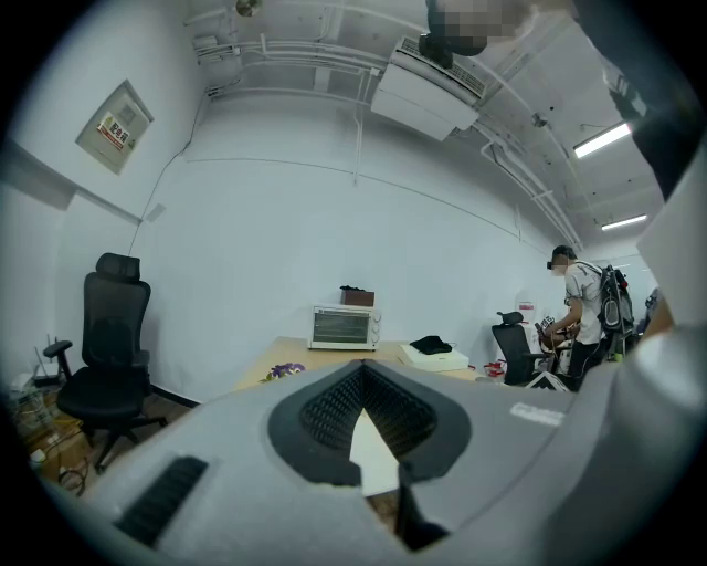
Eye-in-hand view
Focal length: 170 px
> So how far is point (470, 239) from point (222, 152)?
(A) 0.8 m
(B) 0.4 m
(C) 1.4 m
(D) 2.5 m
(D)
> For the log: distance between point (453, 171) and point (339, 192)?
(A) 1.4 m
(B) 2.2 m
(C) 0.9 m
(A)
> what is distance between point (487, 343) and point (375, 166)
(A) 4.4 m
(B) 9.0 m
(C) 2.2 m
(D) 1.1 m
(C)
> Which object has the greater depth, point (487, 343) or point (222, 152)?
(A) point (487, 343)
(B) point (222, 152)
(A)
> Range to point (470, 239)?
(A) 0.5 m
(B) 1.5 m
(C) 1.0 m
(D) 0.7 m
(B)
> Pick the farther one: point (508, 328) or point (453, 171).
(A) point (453, 171)
(B) point (508, 328)
(A)
> Give me the range from the camera to point (339, 192).
(A) 1.8 m
(B) 1.2 m
(B)
